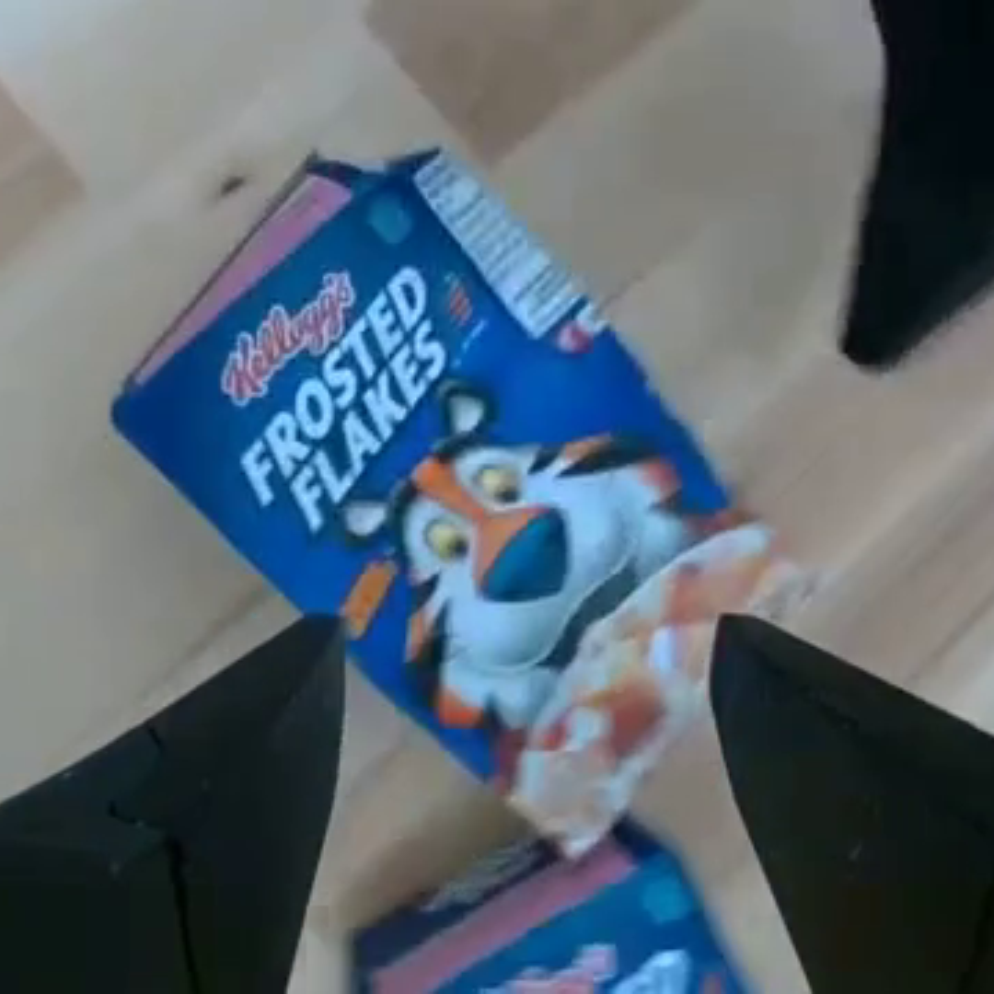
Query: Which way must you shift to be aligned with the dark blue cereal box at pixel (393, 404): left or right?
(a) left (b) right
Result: (a) left
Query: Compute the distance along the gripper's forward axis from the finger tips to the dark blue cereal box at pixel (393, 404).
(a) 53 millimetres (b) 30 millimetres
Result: (a) 53 millimetres
